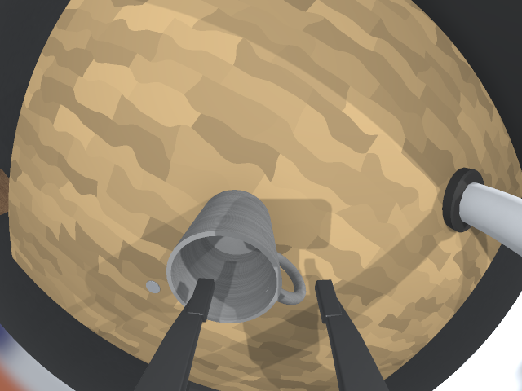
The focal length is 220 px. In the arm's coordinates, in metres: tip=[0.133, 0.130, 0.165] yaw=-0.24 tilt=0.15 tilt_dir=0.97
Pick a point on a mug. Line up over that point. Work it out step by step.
Mug: at (233, 260)
Spot straight below the gripper: (260, 227)
Gap right in the image ≈ -0.028 m
Gap up in the image ≈ -0.030 m
Image right, in the arm's axes = (cos(yaw), sin(yaw)) = (cos(-0.24), sin(-0.24)) = (0.971, -0.238)
Image up, in the arm's axes = (-sin(yaw), cos(yaw)) = (0.238, 0.971)
Move = gap right × image right + gap up × image up = -0.028 × (0.971, -0.238) + (-0.030) × (0.238, 0.971) = (-0.034, -0.022) m
New position = tip + move = (0.133, 0.130) + (-0.034, -0.022) = (0.099, 0.108) m
Distance to move = √((-0.034)² + (-0.022)²) = 0.040 m
Already lined up (within 0.02 m)? 0.040 ≥ 0.02, so no
